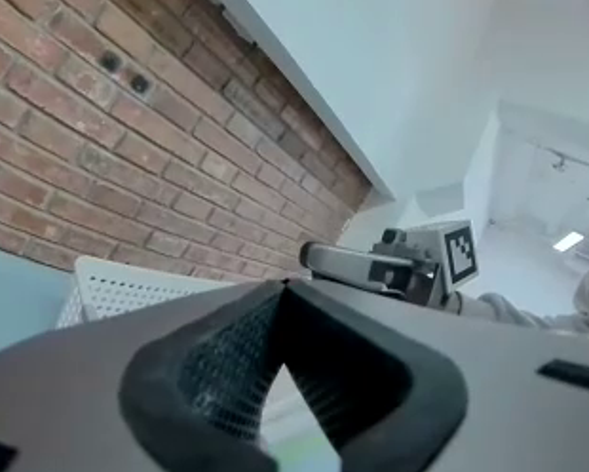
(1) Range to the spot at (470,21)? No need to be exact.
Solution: I'd estimate 40 in.
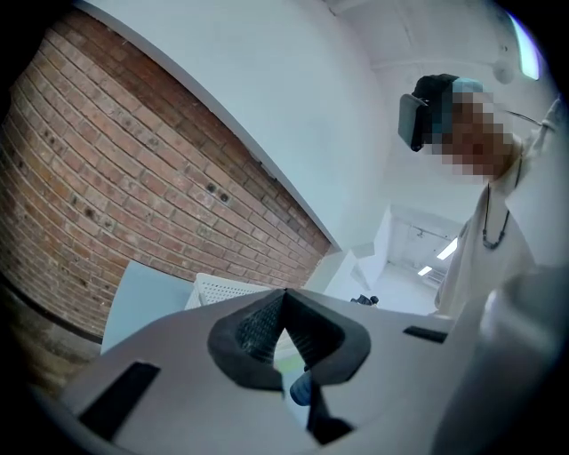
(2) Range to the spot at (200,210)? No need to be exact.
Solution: I'd estimate 20 in.
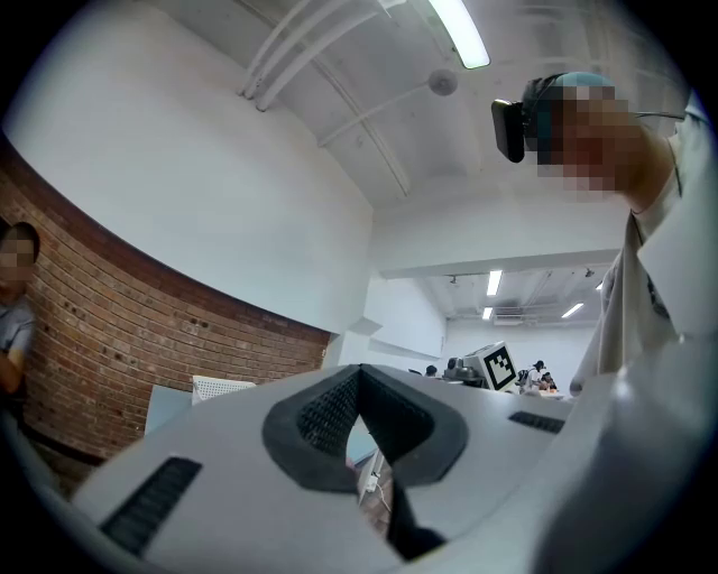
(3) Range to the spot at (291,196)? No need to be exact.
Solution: I'd estimate 47 in.
